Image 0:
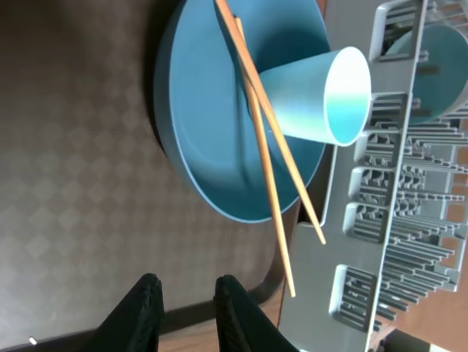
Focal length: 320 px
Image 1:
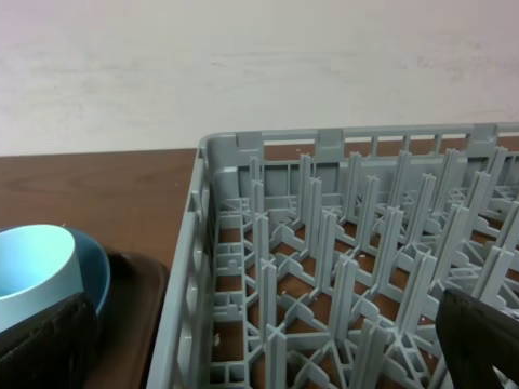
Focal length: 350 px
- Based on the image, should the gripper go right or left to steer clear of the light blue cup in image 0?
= left
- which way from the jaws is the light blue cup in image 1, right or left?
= left
